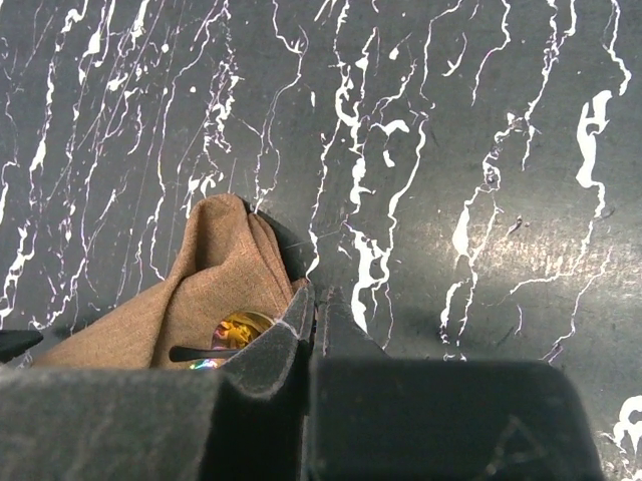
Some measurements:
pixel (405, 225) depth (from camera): 25.8 cm
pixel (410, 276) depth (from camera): 25.4 cm
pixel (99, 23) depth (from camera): 38.2 cm
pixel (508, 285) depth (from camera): 23.2 cm
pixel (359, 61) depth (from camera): 28.1 cm
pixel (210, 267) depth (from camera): 29.0 cm
